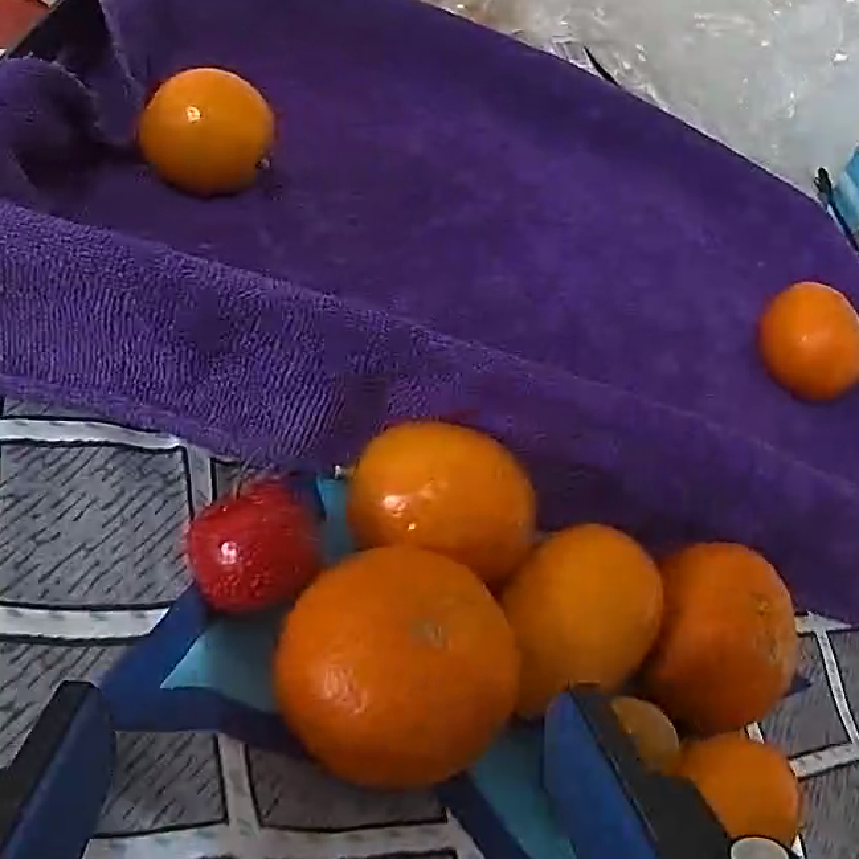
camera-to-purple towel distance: 24 cm
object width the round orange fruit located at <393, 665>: 4 cm
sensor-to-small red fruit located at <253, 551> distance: 13 cm
